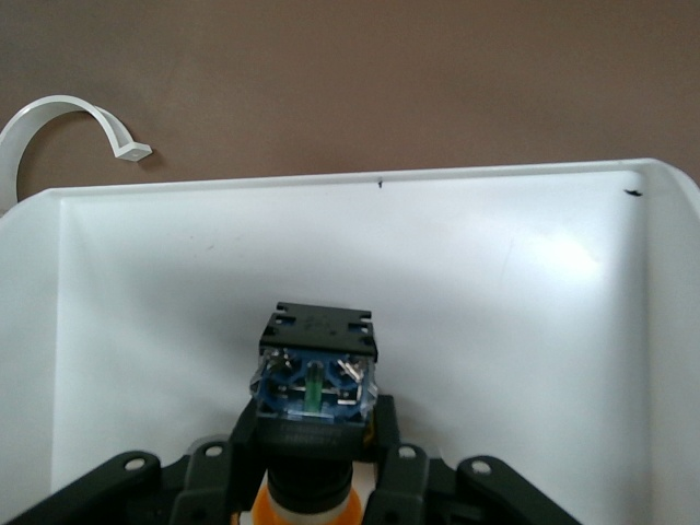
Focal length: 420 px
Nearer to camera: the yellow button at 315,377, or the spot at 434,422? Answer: the yellow button at 315,377
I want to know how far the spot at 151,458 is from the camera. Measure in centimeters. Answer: 11.1 cm
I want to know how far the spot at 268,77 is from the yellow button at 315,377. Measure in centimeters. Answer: 35.5 cm
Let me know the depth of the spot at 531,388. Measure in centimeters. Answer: 17.1 cm
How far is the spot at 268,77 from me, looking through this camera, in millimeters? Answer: 404 mm
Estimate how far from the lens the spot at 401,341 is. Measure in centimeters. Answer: 18.3 cm
